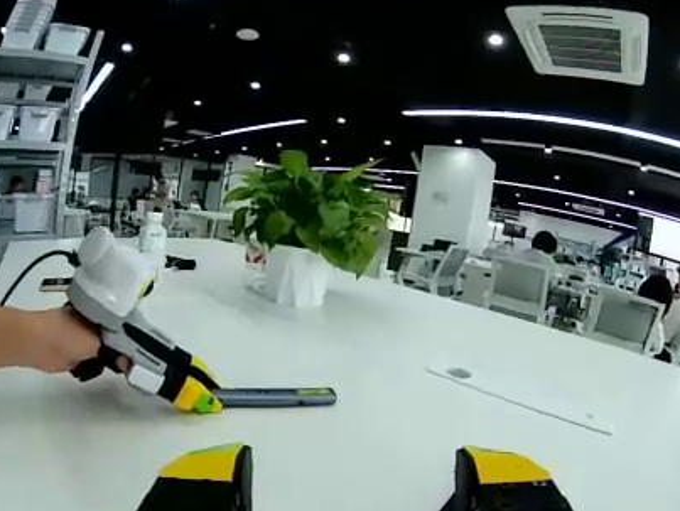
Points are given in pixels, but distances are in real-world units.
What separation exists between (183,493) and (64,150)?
2209mm

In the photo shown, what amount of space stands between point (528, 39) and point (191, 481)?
9.191 feet

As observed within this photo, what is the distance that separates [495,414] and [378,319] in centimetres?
39.5

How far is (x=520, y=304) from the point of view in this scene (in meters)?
2.365

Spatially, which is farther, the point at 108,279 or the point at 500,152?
the point at 500,152

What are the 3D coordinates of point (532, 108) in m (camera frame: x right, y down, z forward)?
(2.216, -1.775, 3.469)

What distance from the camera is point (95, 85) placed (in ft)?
10.824

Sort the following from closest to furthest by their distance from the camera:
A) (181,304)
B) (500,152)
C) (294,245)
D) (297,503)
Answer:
(297,503)
(181,304)
(294,245)
(500,152)

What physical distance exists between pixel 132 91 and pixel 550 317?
18.248ft

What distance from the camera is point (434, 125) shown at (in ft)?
16.128

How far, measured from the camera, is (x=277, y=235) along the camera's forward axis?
2.109 feet

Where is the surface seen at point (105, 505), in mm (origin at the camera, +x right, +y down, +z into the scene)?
(-159, 160, 153)

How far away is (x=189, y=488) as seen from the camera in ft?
0.235

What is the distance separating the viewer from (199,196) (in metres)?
5.268

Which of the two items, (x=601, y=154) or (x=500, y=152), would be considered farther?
(x=500, y=152)

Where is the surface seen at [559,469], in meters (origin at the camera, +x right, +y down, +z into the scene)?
(0.220, 0.207, 0.255)

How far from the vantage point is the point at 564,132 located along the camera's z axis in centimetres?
396.4

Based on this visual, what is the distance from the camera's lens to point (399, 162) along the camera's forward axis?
5.250 metres

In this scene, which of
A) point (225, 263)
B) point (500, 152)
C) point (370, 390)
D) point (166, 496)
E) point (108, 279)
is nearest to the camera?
point (166, 496)

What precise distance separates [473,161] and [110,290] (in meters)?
4.895

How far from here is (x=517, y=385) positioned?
46.8 cm

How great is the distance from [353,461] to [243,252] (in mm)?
1325
